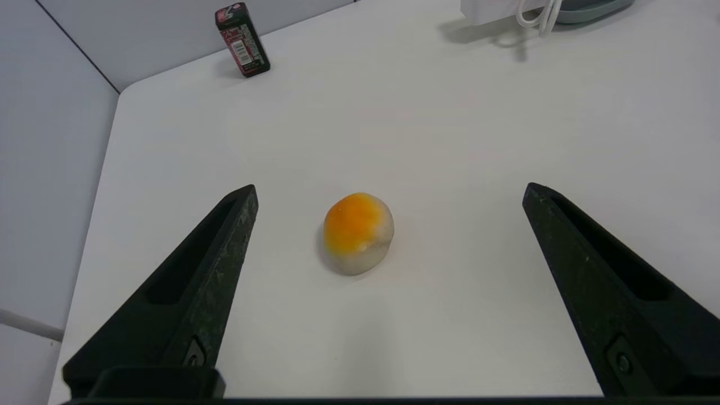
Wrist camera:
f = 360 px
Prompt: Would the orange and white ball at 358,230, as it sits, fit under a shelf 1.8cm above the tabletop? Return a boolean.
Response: false

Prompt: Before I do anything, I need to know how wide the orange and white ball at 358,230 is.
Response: approximately 5.7cm

